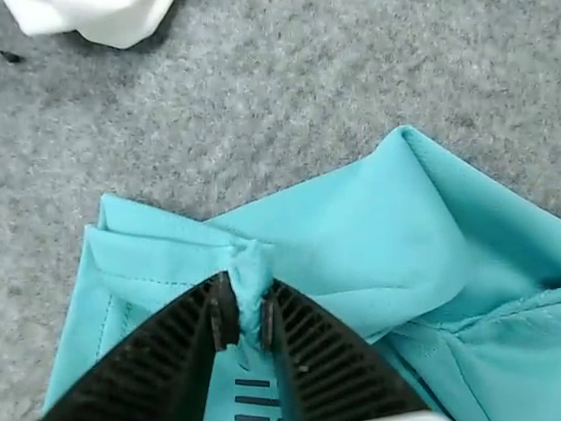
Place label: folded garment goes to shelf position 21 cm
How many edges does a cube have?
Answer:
12
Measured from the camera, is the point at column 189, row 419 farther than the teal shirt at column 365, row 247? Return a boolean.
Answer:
False
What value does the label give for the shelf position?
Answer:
21 cm
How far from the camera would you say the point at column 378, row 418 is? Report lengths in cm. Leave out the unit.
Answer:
8.1
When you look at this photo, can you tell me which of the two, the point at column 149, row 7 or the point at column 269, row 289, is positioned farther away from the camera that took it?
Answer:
point at column 149, row 7
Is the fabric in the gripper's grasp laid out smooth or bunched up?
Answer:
Bunched up
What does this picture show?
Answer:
A black ribbed two-fingered gripper pinches a piece of turquoise fabric with stitched seams on a grey, felt-like surface, with part of a white object at the top left.
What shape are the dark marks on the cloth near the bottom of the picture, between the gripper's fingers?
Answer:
Short straight bars
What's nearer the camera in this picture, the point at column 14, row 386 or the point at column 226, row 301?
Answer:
point at column 226, row 301
